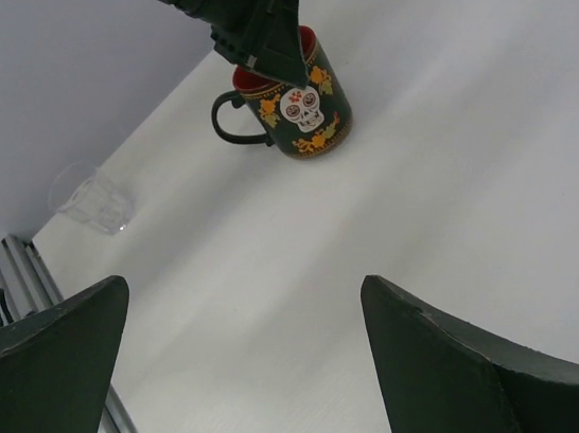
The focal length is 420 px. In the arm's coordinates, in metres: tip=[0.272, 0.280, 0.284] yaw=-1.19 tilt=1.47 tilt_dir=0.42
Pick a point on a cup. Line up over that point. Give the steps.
Cup: pixel (304, 121)
Spot straight below the gripper: (377, 411)
Error right in the picture ~ -0.018 m
Error up in the picture ~ 0.288 m
Picture right, in the arm's axes = (cos(yaw), sin(yaw)) = (cos(-1.19), sin(-1.19)) = (0.372, -0.928)
Picture up, in the arm's axes = (-sin(yaw), cos(yaw)) = (0.928, 0.372)
Move = error right * picture right + error up * picture up = -0.018 * (0.372, -0.928) + 0.288 * (0.928, 0.372) = (0.261, 0.124) m
Target = tip + move = (0.272, 0.280) + (0.261, 0.124) = (0.533, 0.404) m
Length of the move = sqrt(0.261**2 + 0.124**2) = 0.289 m
Lined up to begin with (within 0.02 m)? 0.289 >= 0.02, so no
